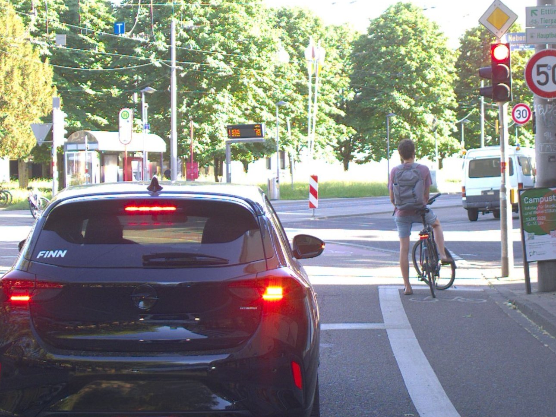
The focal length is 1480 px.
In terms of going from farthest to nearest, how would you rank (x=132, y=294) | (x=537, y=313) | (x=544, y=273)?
(x=544, y=273)
(x=537, y=313)
(x=132, y=294)

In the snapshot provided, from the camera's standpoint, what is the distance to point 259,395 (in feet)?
23.0

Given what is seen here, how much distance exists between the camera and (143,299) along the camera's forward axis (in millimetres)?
6999

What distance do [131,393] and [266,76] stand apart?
71.0 metres

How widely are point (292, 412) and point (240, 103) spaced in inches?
2733

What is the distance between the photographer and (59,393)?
6.93 m

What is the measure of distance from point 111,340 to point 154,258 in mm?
439

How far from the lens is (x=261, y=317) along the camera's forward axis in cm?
706

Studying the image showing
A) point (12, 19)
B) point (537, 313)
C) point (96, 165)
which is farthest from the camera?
point (12, 19)

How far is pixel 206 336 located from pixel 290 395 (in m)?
0.50

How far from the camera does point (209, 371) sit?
6.85m

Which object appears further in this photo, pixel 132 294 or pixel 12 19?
pixel 12 19

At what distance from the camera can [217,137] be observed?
250 feet

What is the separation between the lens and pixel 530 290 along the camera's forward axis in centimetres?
1877

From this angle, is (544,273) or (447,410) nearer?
(447,410)

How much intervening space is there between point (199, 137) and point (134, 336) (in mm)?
68754

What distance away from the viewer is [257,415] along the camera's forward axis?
6931 mm

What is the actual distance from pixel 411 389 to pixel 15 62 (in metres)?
53.5

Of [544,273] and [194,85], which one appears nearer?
[544,273]

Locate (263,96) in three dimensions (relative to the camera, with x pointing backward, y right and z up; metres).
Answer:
(-77.43, -0.78, 5.83)

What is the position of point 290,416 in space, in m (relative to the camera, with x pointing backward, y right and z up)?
(-7.01, 0.06, -0.98)

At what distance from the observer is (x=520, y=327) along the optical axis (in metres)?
14.4

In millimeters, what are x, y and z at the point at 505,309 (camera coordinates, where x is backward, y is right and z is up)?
(-16393, 2508, -1107)
